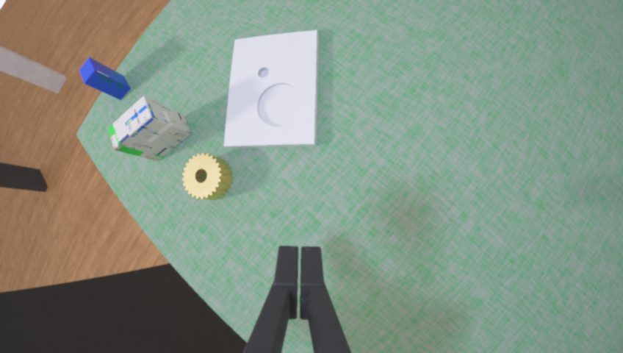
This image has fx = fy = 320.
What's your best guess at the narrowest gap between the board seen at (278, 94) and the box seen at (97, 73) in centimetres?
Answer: 13.1
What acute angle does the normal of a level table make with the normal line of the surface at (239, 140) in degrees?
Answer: 0
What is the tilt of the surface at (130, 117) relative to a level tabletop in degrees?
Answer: 0
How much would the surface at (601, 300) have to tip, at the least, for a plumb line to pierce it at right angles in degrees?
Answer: 0
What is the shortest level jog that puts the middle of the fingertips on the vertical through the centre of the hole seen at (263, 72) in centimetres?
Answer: 15.3
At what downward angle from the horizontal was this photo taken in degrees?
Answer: 77
